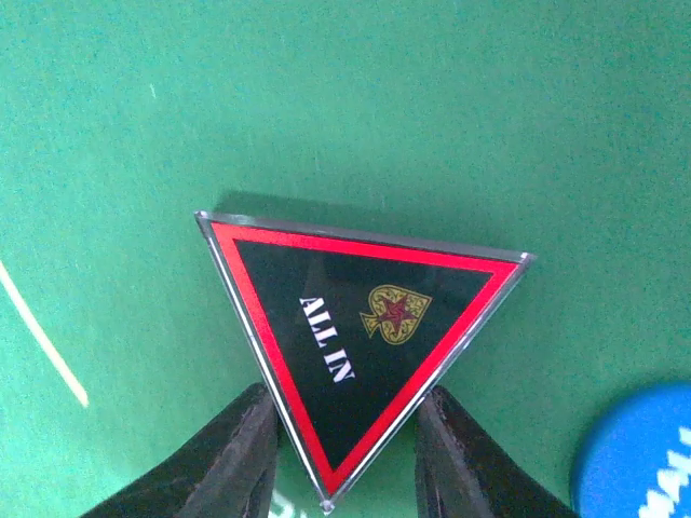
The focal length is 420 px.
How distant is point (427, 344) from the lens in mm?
81

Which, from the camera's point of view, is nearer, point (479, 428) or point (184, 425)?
point (479, 428)

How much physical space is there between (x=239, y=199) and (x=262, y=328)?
0.029 metres

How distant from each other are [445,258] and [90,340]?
8.0 cm

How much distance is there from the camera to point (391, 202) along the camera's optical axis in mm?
91

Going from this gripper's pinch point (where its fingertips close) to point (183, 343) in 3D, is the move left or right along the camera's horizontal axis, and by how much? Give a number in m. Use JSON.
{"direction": "left", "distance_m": 0.037}

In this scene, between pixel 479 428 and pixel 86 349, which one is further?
pixel 86 349

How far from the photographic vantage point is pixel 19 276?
0.093 meters

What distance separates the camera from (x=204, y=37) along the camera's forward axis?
89 mm

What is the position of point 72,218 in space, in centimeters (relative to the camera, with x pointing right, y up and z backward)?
(-6.0, 0.9, -9.2)

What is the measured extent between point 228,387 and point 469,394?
0.054 meters

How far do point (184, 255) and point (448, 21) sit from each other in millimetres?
75

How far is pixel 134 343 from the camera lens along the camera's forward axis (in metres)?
0.094

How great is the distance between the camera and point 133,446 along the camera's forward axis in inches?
3.77

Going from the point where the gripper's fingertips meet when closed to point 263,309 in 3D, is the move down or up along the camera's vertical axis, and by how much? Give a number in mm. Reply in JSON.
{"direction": "up", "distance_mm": 24}

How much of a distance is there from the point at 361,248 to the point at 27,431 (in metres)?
0.088

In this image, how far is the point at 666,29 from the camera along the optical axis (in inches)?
3.42

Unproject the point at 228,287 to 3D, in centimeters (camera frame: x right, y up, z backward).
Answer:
(-2.2, -0.6, -8.1)

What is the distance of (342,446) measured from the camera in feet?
0.273

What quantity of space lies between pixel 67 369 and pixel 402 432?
77 millimetres

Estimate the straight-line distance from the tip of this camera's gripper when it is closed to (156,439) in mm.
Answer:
45

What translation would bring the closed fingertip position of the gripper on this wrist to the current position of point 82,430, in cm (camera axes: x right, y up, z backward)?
(-6.1, -0.5, 0.0)

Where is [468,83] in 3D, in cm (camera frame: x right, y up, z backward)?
(2.6, 3.7, -8.8)

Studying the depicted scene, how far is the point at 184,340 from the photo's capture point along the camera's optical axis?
0.094m
